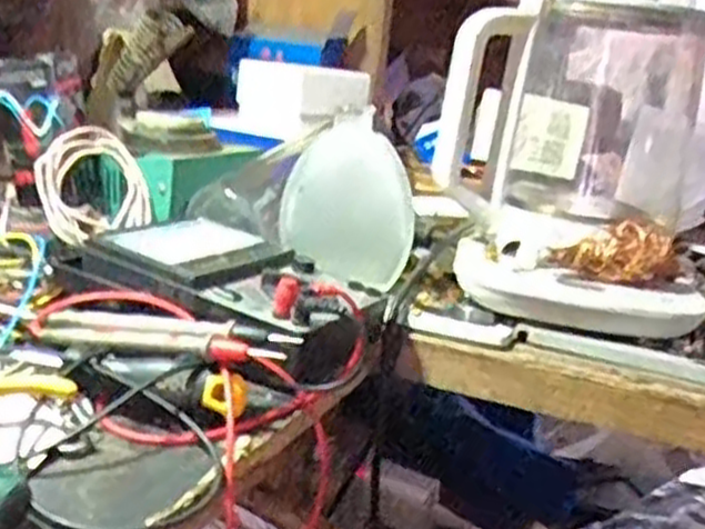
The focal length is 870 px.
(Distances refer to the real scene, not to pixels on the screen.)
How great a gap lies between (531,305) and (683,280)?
13.3 centimetres

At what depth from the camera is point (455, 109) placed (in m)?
0.616

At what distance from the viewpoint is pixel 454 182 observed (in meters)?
0.628

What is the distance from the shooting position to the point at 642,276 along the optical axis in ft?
1.918

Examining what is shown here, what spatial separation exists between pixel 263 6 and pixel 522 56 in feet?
1.954

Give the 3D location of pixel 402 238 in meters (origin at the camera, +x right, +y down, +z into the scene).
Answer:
(0.035, -0.019, 0.620)

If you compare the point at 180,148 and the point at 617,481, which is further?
the point at 617,481

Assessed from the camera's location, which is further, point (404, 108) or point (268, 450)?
point (404, 108)

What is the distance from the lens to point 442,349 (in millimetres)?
562

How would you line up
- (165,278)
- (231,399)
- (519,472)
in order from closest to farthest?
1. (231,399)
2. (165,278)
3. (519,472)

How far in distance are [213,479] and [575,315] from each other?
26.8cm

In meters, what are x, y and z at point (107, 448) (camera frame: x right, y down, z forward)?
(-0.117, 0.088, 0.413)

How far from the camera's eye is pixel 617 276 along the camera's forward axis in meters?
0.585

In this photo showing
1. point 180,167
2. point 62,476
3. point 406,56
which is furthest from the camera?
point 406,56

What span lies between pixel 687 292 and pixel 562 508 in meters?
0.348

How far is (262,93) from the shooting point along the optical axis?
827mm

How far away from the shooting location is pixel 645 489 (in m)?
0.886

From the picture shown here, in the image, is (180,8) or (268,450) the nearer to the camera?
(268,450)

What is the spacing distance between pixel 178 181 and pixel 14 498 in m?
0.353

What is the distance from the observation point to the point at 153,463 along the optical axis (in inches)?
16.03

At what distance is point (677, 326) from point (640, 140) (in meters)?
0.229

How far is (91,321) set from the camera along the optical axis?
1.546 ft

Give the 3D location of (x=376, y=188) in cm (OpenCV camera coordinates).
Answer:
(1.7, -5.4, 61.5)
